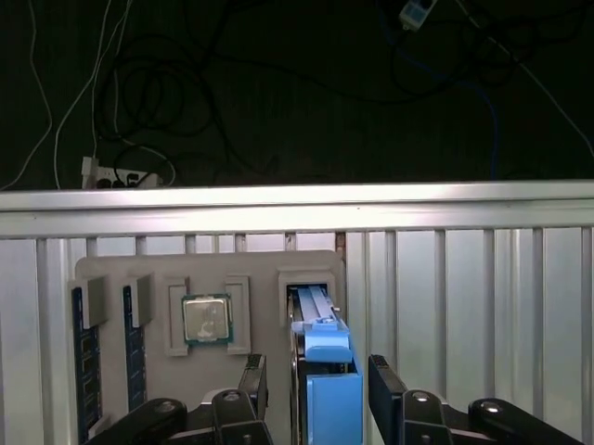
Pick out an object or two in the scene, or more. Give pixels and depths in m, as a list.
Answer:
- slatted aluminium table [483,307]: 0.294 m
- processor chip [206,320]: 0.272 m
- disk [320,372]: 0.138 m
- grey holder plate [261,269]: 0.284 m

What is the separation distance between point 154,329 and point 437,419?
9.48 inches

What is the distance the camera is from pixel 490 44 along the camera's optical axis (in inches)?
43.49

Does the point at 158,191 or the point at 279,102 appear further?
the point at 279,102

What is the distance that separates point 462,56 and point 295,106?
531 mm

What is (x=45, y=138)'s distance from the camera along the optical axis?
3.671ft

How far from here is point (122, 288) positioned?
25.7cm

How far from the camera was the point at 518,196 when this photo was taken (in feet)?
0.95

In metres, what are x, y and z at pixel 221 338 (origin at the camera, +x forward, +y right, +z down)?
(0.274, -0.057, 0.083)

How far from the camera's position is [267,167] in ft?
3.65

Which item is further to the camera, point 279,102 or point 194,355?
point 279,102

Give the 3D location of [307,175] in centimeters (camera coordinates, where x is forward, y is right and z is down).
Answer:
(111.3, 3.2, -15.6)

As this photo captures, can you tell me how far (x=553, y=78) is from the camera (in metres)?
1.12

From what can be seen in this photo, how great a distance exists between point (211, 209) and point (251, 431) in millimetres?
220

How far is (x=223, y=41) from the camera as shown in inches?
43.25

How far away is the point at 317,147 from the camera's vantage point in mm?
1111

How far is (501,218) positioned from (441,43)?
1.02m

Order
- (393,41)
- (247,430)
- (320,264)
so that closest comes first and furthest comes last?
(247,430) < (320,264) < (393,41)
